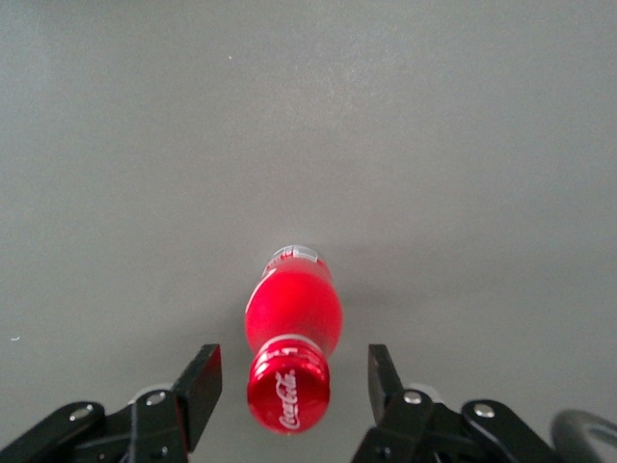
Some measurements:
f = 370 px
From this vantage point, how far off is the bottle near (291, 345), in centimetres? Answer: 12.3 cm
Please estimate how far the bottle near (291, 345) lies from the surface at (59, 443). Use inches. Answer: 2.6 in
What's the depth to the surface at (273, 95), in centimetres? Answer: 29.0 cm
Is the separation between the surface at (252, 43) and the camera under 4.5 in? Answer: no
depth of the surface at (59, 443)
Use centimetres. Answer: 8.9 cm
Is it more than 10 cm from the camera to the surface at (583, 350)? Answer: yes
